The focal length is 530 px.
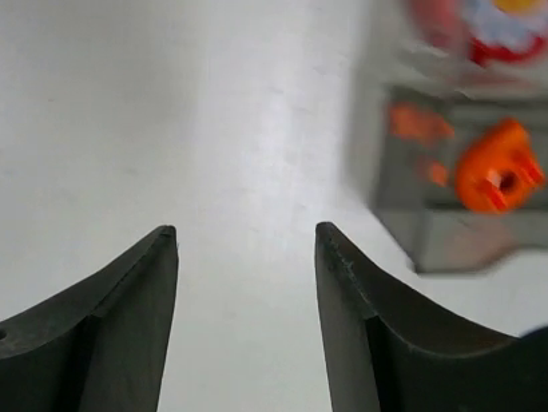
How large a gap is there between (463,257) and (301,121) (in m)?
0.10

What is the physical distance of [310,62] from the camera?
0.26 meters

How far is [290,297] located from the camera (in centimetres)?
30.6

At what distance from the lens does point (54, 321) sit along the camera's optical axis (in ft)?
0.27

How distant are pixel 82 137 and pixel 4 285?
91mm

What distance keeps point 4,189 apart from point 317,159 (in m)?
0.16

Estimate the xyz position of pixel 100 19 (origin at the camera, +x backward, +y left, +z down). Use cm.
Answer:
(-23.3, 7.9, -8.5)

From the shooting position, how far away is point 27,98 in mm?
241

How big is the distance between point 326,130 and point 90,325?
20.6 cm

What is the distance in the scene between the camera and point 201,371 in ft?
1.03

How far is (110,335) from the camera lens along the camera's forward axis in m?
0.09

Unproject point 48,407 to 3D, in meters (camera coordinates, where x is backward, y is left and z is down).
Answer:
(-0.064, 0.027, 0.024)

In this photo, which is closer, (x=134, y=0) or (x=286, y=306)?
(x=134, y=0)

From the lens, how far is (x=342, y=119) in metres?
0.27

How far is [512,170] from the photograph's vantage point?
281mm

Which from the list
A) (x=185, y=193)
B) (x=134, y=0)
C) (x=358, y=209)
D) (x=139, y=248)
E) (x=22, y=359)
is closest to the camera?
(x=22, y=359)

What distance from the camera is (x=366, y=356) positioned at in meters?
0.08

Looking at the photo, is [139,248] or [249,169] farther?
[249,169]

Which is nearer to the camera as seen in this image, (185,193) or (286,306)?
(185,193)

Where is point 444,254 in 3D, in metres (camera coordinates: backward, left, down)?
(-0.244, -0.078, 0.022)

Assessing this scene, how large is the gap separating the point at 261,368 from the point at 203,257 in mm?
83

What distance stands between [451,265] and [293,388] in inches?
5.60

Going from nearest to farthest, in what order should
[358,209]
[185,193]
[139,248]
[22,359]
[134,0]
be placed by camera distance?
[22,359], [139,248], [134,0], [185,193], [358,209]
